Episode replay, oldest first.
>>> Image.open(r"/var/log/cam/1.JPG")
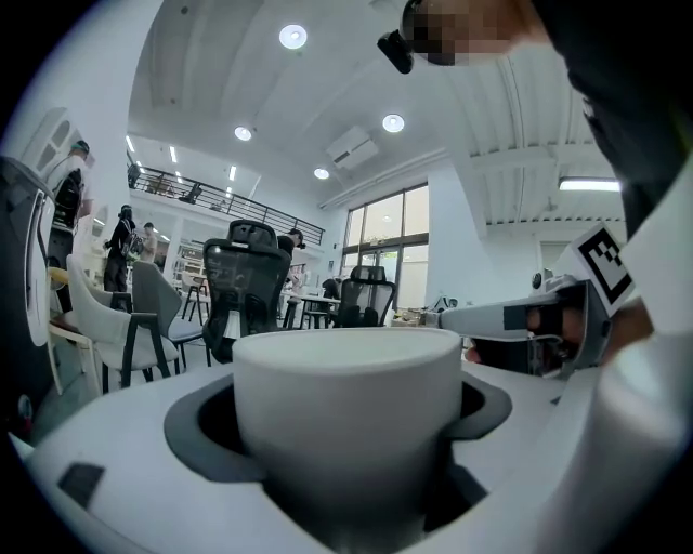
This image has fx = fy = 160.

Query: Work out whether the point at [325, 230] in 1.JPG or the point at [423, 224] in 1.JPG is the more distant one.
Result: point at [325, 230] in 1.JPG
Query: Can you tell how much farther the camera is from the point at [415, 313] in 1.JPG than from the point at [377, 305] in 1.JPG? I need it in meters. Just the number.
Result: 1.87
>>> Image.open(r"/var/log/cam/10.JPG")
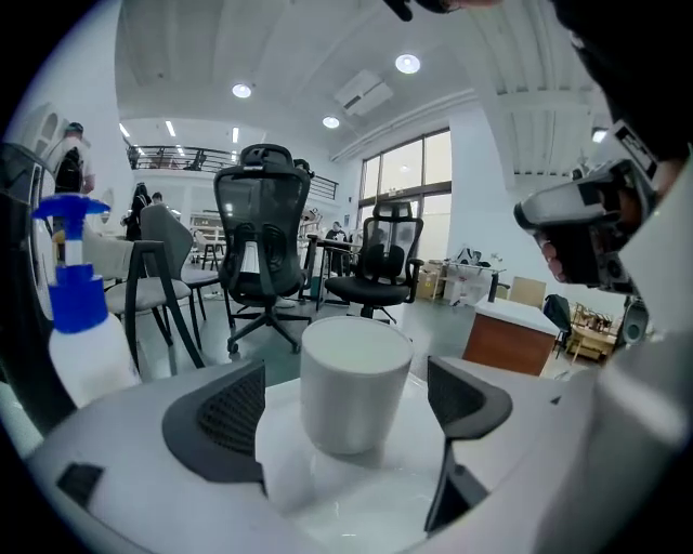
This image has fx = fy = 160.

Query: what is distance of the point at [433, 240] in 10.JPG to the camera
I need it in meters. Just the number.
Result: 3.62
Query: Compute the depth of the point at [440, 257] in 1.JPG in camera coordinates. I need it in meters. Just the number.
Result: 3.34
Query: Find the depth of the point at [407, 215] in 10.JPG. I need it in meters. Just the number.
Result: 1.27
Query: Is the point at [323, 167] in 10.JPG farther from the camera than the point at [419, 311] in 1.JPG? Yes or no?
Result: Yes.
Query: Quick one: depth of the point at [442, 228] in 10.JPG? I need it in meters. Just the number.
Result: 3.44
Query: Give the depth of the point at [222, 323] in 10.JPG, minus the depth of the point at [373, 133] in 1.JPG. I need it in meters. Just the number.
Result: -2.55
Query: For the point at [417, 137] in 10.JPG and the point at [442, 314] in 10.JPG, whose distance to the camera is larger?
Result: point at [417, 137] in 10.JPG
